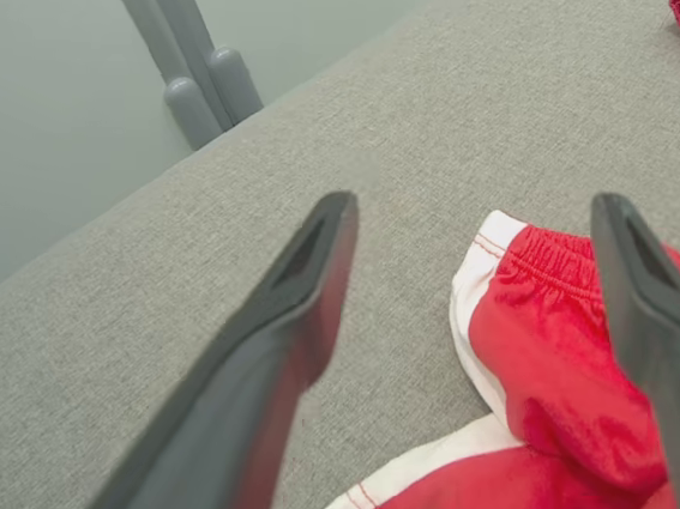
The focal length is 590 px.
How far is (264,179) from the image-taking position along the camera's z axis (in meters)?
0.37

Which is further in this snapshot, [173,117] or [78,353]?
[173,117]

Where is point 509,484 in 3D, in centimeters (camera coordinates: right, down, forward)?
(5.9, 8.0, 20.8)

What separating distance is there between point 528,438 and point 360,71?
0.30 metres

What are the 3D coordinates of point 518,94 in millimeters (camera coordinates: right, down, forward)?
(115, -105, 361)

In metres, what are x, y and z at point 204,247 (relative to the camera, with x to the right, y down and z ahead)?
(-0.071, -0.005, 0.338)

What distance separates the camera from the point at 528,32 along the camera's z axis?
40.6 centimetres

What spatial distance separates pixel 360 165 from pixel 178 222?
109mm

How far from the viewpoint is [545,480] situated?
20.7 cm

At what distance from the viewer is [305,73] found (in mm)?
809

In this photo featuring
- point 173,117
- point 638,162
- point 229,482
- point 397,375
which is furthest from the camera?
point 173,117

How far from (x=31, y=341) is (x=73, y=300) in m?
0.03

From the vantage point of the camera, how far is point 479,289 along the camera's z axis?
245 millimetres

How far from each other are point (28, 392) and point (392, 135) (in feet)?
0.74

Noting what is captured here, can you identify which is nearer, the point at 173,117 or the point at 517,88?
the point at 517,88

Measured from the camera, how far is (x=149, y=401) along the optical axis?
0.28 meters

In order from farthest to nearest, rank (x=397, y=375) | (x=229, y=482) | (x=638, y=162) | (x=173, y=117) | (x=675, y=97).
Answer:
(x=173, y=117)
(x=675, y=97)
(x=638, y=162)
(x=397, y=375)
(x=229, y=482)

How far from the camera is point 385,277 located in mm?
295

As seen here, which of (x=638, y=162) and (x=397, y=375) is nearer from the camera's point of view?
(x=397, y=375)

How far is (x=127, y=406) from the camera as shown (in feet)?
0.93

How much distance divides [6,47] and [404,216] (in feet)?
1.45

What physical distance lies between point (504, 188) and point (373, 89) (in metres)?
0.14

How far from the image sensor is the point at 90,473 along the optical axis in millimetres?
268
